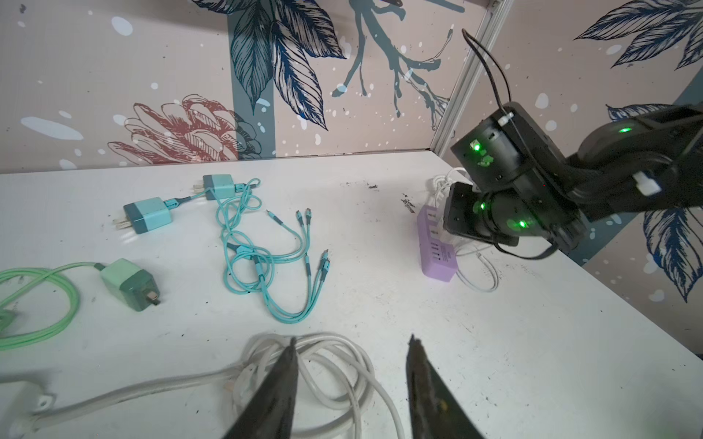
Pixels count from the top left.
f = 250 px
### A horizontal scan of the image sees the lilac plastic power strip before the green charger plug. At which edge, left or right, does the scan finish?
Left

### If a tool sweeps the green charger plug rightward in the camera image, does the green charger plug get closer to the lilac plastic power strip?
Yes

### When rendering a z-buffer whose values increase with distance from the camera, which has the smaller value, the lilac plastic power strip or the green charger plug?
The green charger plug

